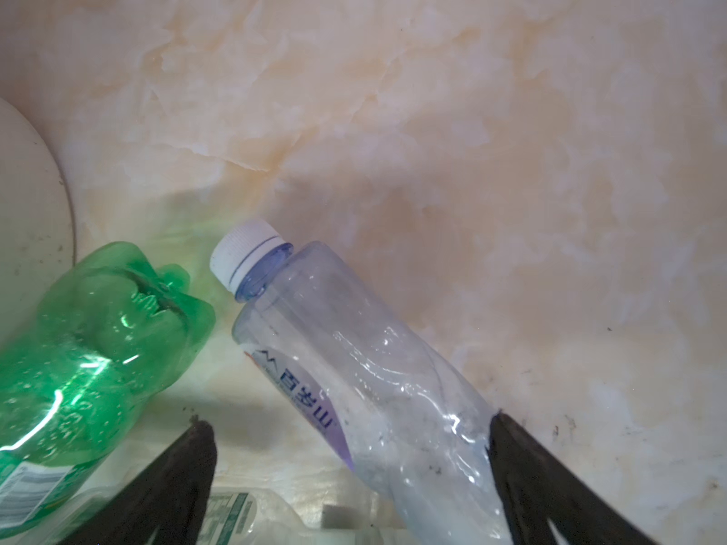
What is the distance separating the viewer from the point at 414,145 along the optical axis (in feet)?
0.533

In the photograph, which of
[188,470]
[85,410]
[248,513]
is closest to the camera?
[188,470]

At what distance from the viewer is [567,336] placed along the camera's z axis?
157mm

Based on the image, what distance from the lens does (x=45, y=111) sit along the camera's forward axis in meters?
0.172

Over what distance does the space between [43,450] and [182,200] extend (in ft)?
0.381

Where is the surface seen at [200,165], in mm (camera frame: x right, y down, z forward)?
(-93, -57, 167)

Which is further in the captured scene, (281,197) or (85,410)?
(281,197)

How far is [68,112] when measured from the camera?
0.171m

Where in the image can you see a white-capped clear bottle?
(352, 349)

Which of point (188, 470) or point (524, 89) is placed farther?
point (524, 89)

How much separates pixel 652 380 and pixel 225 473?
216mm

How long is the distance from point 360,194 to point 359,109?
0.147 ft

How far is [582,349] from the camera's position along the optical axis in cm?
15.6

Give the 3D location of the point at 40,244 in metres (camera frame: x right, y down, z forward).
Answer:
(-0.166, -0.014, 0.149)

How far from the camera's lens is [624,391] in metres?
0.155

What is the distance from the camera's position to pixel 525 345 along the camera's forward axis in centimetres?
15.7

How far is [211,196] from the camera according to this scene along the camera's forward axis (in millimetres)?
166

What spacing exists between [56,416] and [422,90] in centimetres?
21.2
